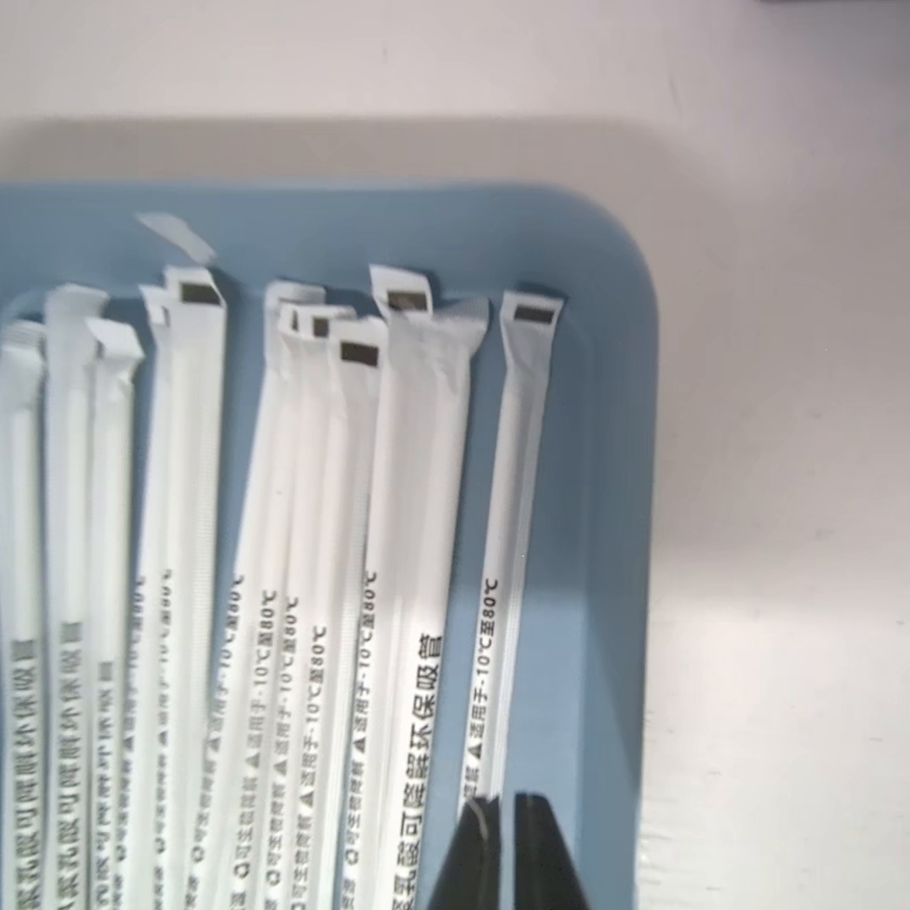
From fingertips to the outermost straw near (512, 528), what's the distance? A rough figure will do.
7 cm
